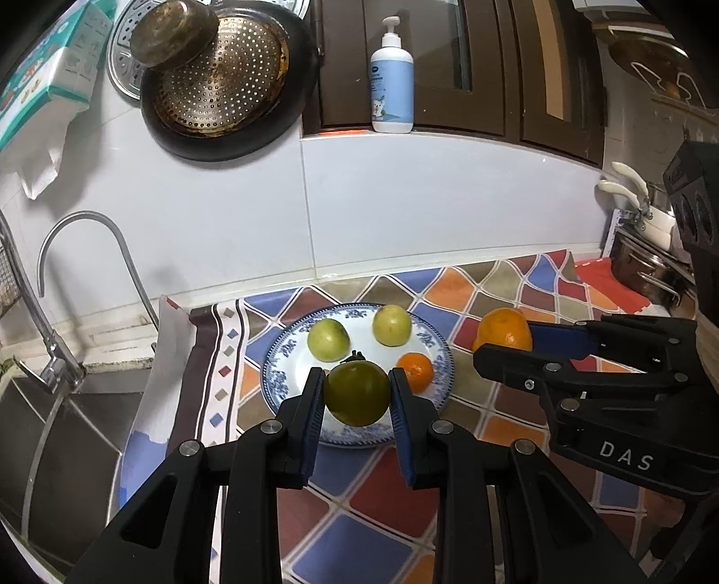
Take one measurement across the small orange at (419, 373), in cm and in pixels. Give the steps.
Real size ~ 4.0 cm
Edge pixels: (406, 353), (428, 386)
Size in pixels = sqrt((428 - 406)**2 + (386 - 353)**2) = 40 px
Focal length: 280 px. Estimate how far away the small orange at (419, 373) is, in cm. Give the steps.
Depth = focal length * real size / size in pixels = 280 * 4.0 / 40 = 28.0 cm
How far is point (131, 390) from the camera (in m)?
0.30
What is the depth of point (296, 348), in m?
0.34
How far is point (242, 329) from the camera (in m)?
0.38
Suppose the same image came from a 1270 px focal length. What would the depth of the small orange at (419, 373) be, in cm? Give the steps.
Depth = focal length * real size / size in pixels = 1270 * 4.0 / 40 = 127.0 cm
